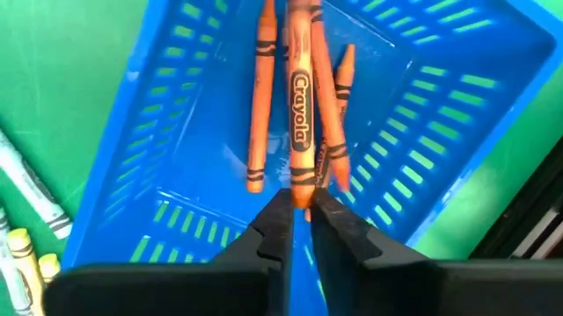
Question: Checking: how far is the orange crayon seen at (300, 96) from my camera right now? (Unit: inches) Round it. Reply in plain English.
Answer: I'd say 4 inches.

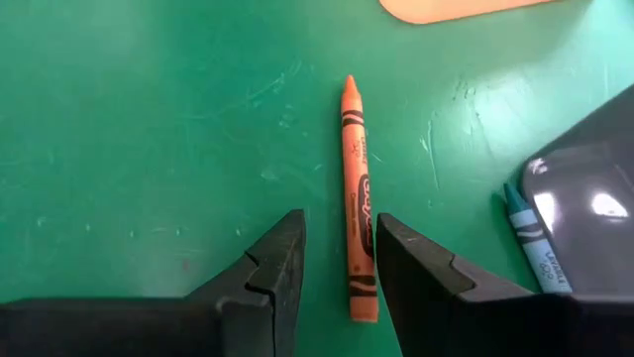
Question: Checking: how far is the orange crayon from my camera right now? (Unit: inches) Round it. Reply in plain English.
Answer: I'd say 4 inches.

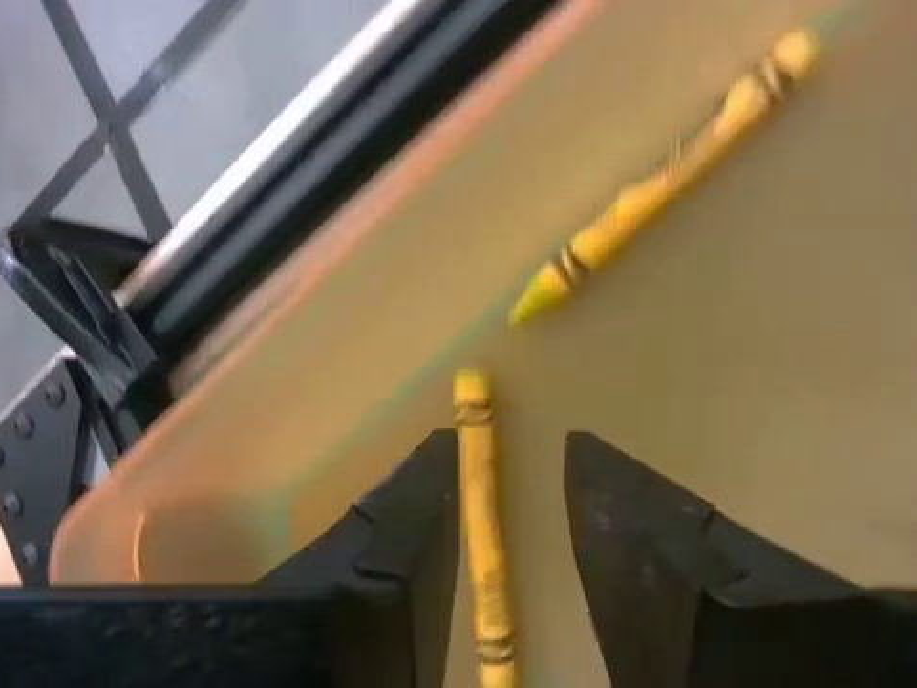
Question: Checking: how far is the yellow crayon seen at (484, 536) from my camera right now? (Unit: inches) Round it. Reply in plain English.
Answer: I'd say 6 inches.

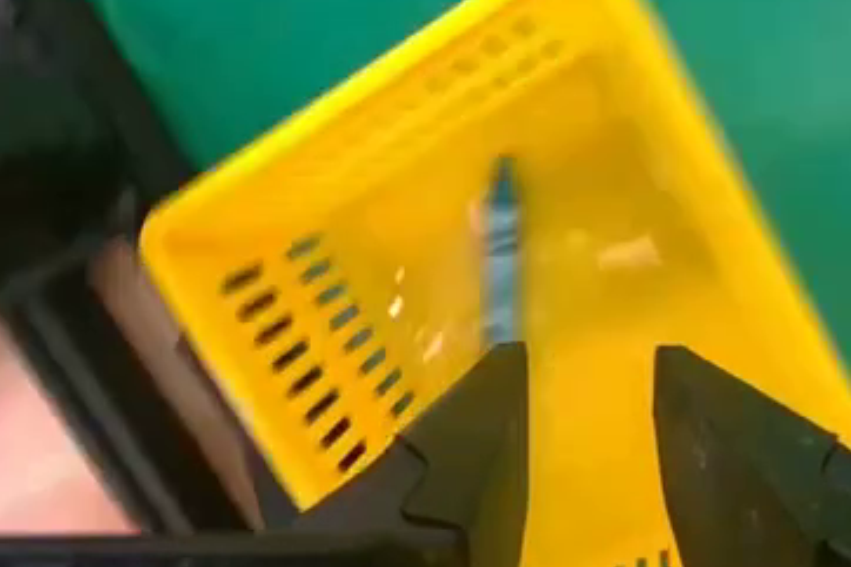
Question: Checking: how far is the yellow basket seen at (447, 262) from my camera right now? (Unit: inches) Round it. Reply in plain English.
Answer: I'd say 8 inches.

